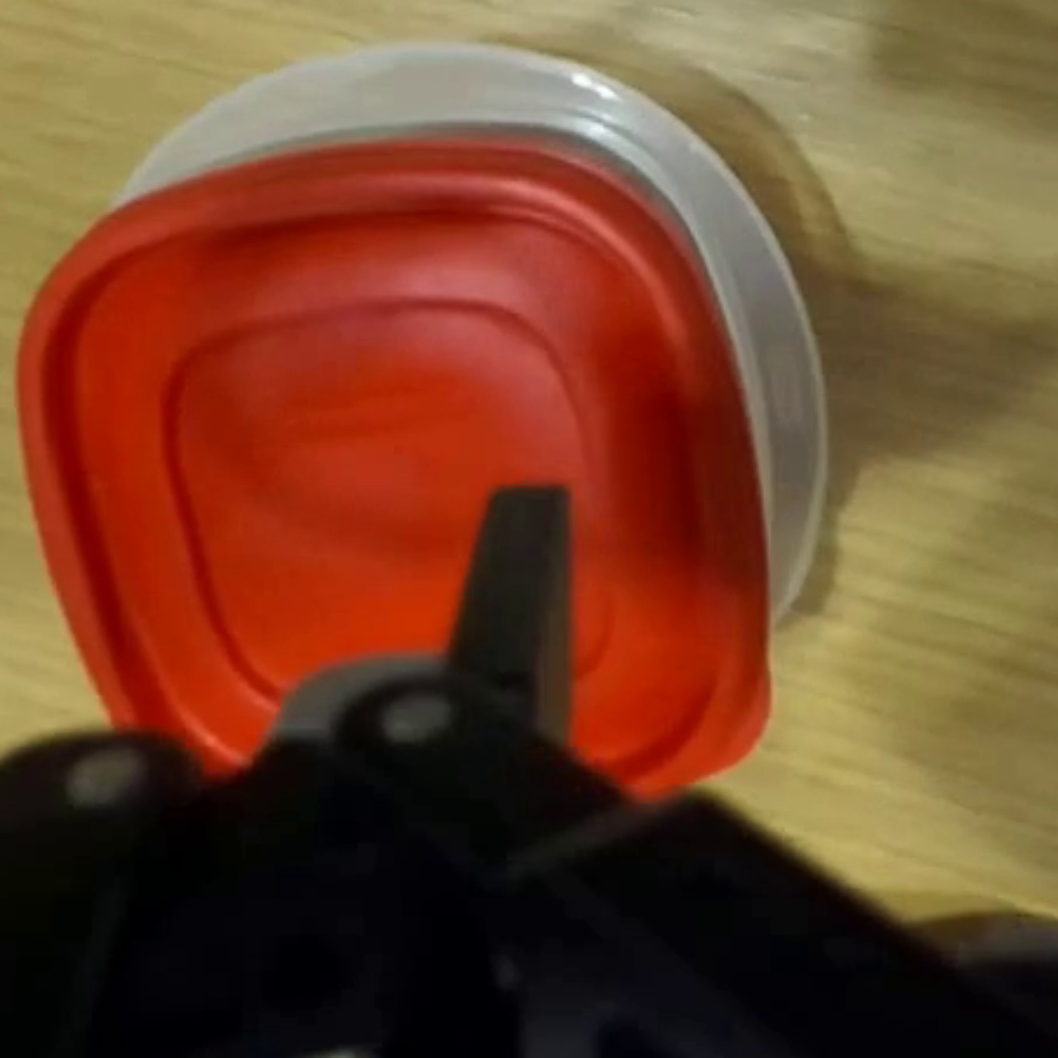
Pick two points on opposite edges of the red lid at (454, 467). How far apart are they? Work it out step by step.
True size ≈ 11.6 cm
Opposite edges: (31, 487), (752, 454)
Size in the image = √((752 - 31)² + (487 - 454)²) = 722 px
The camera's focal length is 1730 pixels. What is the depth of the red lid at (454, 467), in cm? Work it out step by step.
Distance from the camera = focal length · true size / size in the image = 1730 · 11.6 / 722 = 27.8 cm
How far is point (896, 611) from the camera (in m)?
0.358
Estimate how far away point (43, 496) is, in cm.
27.7
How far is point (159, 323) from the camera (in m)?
0.268
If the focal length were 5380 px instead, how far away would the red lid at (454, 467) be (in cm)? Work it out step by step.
Distance from the camera = focal length · true size / size in the image = 5380 · 11.6 / 722 = 86.4 cm
